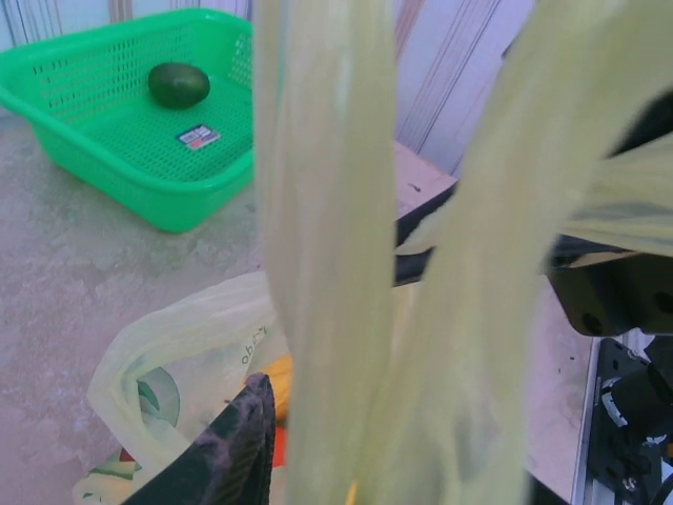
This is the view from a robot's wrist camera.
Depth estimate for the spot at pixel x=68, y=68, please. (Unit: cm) 45.4 cm
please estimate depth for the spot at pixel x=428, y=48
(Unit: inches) 26.1 in
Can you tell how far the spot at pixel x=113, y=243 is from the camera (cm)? 40.6 cm
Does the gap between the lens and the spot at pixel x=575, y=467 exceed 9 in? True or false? true
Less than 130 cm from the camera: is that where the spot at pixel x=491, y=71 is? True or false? true
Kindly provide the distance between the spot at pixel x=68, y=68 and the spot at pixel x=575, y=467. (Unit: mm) 677 mm
